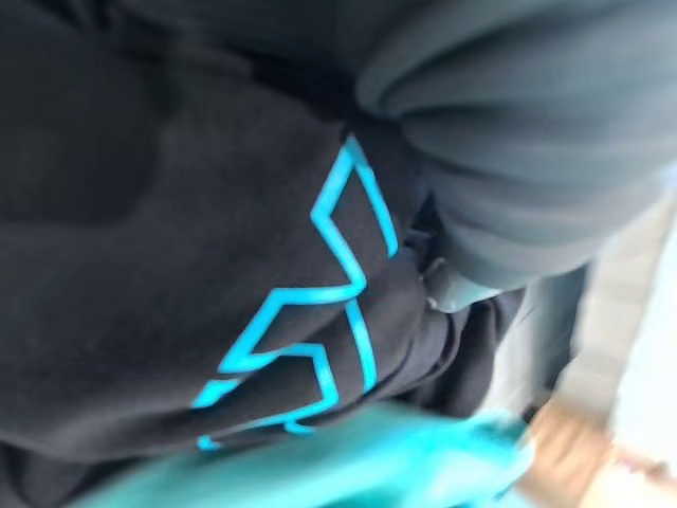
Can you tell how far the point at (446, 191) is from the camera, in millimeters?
Around 69 millimetres

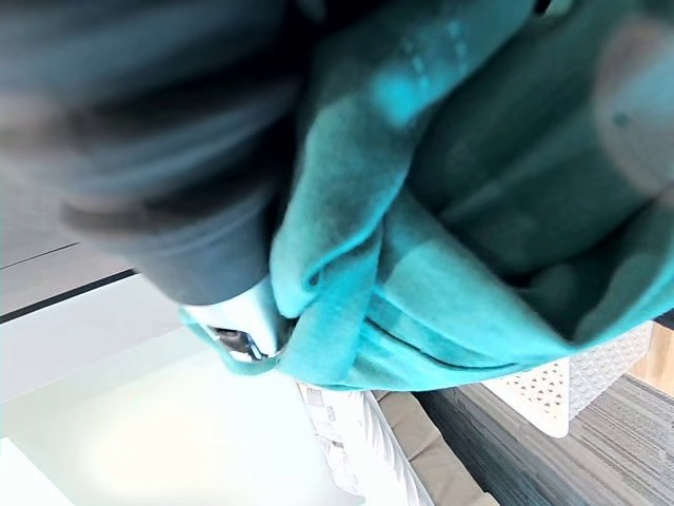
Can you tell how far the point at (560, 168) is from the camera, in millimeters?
Around 68 millimetres

